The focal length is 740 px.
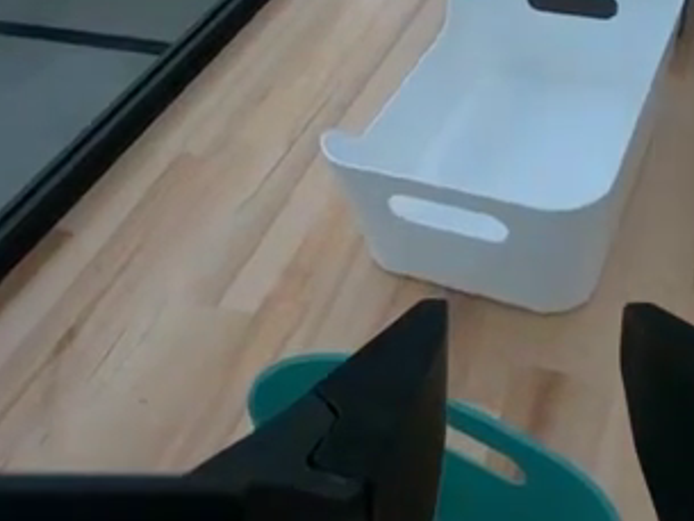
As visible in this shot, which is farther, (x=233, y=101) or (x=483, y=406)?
(x=233, y=101)

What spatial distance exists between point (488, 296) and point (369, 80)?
21.5cm

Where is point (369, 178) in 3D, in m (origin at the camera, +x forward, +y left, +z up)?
(0.331, -0.011, 0.037)

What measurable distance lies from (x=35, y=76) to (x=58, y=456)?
231.8 centimetres

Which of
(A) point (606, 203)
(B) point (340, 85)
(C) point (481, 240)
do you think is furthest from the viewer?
(B) point (340, 85)

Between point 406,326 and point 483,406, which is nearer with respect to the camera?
point 406,326

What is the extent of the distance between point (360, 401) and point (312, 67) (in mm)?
489

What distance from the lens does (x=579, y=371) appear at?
32.6 cm

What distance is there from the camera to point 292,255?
41.6 centimetres

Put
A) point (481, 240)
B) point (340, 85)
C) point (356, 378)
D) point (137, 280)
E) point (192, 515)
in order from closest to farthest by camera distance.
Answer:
point (192, 515)
point (356, 378)
point (481, 240)
point (137, 280)
point (340, 85)

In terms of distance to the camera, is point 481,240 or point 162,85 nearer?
point 481,240

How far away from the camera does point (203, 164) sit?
0.486 metres

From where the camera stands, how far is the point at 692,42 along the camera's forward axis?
46.9cm

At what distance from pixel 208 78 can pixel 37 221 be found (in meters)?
0.160

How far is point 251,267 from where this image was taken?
0.418 meters

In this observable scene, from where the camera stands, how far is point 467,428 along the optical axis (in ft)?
0.785

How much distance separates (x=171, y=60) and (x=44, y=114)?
1895 millimetres

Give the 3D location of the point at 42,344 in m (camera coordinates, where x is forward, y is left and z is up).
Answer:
(0.413, 0.153, -0.042)

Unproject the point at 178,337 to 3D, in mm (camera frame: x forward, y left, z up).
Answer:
(396, 82, -38)

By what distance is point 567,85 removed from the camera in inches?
17.97

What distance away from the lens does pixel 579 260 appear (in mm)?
318

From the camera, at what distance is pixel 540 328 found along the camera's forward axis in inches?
13.64

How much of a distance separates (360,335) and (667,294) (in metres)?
0.152
